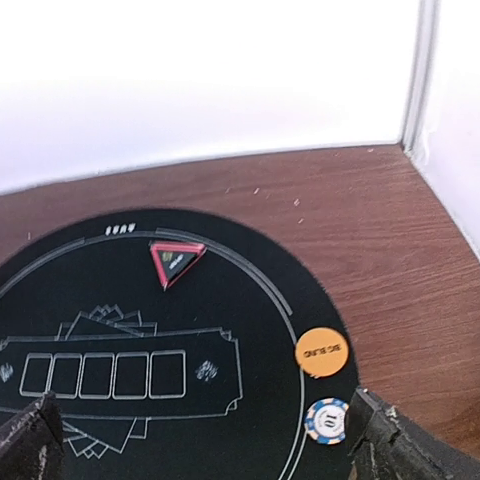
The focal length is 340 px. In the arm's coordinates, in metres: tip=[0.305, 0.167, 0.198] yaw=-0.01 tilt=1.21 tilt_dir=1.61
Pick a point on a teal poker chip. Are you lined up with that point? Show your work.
Teal poker chip: at (327, 414)
Going straight down, the gripper lands at: (242, 473)
Offset right in the picture ≈ 0.073 m
Offset up in the picture ≈ 0.041 m
Picture right, in the arm's axes = (cos(yaw), sin(yaw)) = (cos(-0.01), sin(-0.01)) = (1.000, -0.010)
Picture up, in the arm's axes = (-sin(yaw), cos(yaw)) = (0.010, 1.000)
Move = offset right · picture right + offset up · picture up = 0.073 · (1.000, -0.010) + 0.041 · (0.010, 1.000) = (0.073, 0.040) m
Goal = tip + move = (0.305, 0.167) + (0.073, 0.040) = (0.378, 0.207) m
Length of the move = √(0.073² + 0.040²) = 0.083 m
Lined up (within 0.02 m)? 0.083 ≥ 0.02, so no
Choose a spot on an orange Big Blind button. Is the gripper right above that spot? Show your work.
Orange Big Blind button: at (322, 347)
Going straight down, the gripper lands at: (242, 473)
Offset right in the picture ≈ 0.080 m
Offset up in the picture ≈ 0.105 m
Picture right, in the arm's axes = (cos(yaw), sin(yaw)) = (cos(-0.01), sin(-0.01)) = (1.000, -0.010)
Picture up, in the arm's axes = (-sin(yaw), cos(yaw)) = (0.010, 1.000)
Move = offset right · picture right + offset up · picture up = 0.080 · (1.000, -0.010) + 0.105 · (0.010, 1.000) = (0.081, 0.104) m
Goal = tip + move = (0.305, 0.167) + (0.081, 0.104) = (0.386, 0.271) m
Length of the move = √(0.081² + 0.104²) = 0.132 m
Lined up (within 0.02 m)? 0.132 ≥ 0.02, so no
